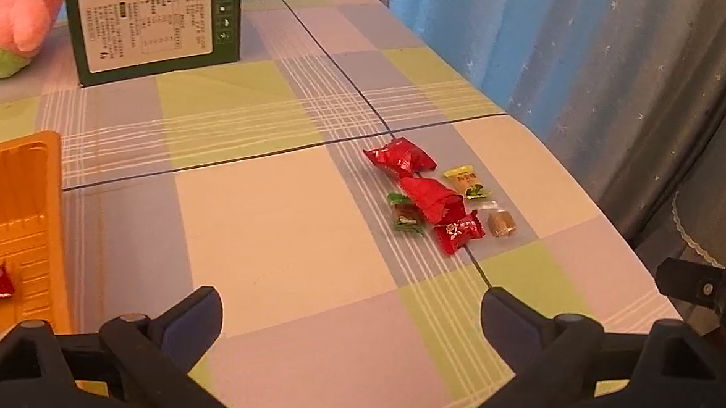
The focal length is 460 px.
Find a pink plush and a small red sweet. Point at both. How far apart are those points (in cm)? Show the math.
Pink plush: pixel (12, 6), depth ≈ 41.8 cm
Small red sweet: pixel (455, 234), depth ≈ 36.7 cm
Difference across the image ≈ 55.9 cm
Depth difference = 41.8 - 36.7 = 5.1 cm
Straight-line distance = √(difference across the image² + depth difference²) = √(55.9² + 5.1²) = 56.1 cm
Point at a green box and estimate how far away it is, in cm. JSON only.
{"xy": [164, 12], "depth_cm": 46.2}
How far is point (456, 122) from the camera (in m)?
0.51
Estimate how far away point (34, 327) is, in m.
0.08
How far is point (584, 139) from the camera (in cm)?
113.2
